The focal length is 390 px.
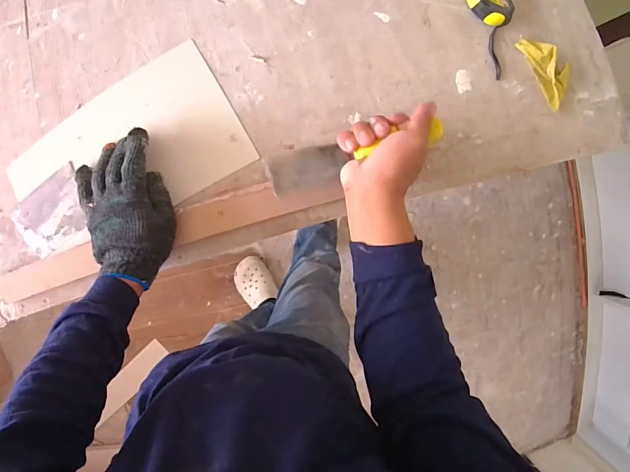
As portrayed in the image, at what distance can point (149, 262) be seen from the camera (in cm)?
39.2

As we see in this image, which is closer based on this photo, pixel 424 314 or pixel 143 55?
pixel 424 314

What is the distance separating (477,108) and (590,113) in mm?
236

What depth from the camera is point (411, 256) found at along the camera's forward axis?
36.6 cm

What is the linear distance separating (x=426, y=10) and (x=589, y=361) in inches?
62.54

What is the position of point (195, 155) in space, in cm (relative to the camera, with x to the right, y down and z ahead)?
(-14.2, -10.0, 45.0)

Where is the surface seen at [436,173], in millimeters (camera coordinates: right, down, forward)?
(156, -82, 480)

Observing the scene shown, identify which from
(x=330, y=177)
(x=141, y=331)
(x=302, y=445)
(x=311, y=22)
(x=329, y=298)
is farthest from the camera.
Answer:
(x=141, y=331)

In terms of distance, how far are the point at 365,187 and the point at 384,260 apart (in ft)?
0.242

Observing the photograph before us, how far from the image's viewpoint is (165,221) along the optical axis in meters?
0.405

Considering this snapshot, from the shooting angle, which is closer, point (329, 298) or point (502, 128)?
point (502, 128)

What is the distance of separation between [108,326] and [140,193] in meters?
0.147

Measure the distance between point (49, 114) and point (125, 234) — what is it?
0.238m

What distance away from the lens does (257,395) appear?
30.7 centimetres

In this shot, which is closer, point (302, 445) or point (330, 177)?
point (302, 445)

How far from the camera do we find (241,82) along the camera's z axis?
451mm

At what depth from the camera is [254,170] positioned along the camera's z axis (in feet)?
1.511

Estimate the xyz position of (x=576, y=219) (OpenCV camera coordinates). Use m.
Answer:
(1.101, -0.100, 1.374)

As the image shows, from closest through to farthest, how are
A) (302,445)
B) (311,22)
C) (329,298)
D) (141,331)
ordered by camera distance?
(302,445) → (311,22) → (329,298) → (141,331)

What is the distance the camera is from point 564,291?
1.392 m

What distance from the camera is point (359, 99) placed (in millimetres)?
468

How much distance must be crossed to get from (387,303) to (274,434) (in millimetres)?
166

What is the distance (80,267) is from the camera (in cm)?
43.6
